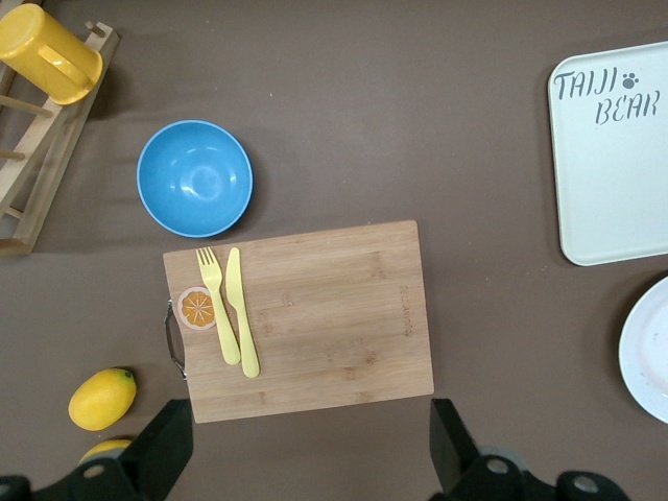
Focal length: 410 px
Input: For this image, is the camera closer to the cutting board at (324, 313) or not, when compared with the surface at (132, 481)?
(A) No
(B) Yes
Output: (A) No
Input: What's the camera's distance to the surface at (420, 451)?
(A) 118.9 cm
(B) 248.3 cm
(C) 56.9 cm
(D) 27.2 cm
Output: (C) 56.9 cm
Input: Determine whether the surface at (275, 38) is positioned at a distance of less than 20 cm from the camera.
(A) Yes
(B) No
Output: (B) No
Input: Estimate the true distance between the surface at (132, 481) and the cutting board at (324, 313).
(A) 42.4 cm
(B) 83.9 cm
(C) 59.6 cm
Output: (A) 42.4 cm
